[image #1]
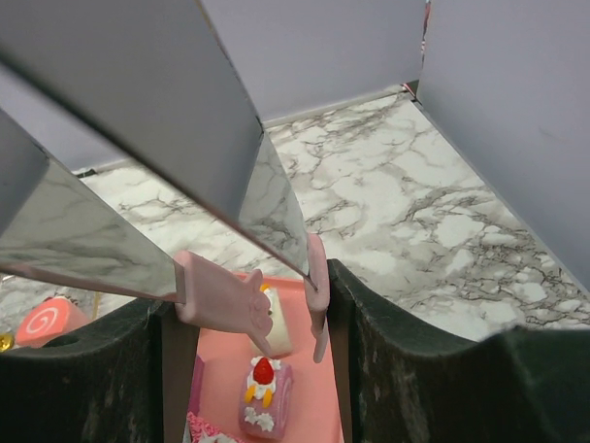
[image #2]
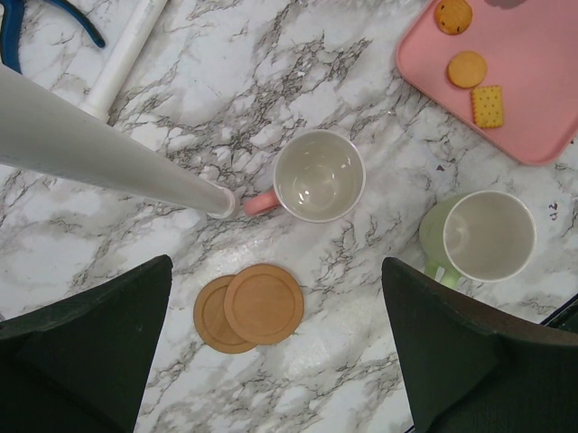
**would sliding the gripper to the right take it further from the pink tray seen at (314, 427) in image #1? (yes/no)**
no

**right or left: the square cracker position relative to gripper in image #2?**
right

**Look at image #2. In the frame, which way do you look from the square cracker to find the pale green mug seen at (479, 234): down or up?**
down

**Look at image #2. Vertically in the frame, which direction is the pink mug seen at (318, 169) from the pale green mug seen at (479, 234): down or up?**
up

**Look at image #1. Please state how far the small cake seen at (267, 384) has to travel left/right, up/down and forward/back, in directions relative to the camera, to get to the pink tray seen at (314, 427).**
right 3.9 centimeters; down 4.6 centimeters; forward 2.0 centimeters

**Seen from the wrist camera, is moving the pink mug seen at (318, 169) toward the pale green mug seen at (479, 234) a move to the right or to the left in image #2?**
right

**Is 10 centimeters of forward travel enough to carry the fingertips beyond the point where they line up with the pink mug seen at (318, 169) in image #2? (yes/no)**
no

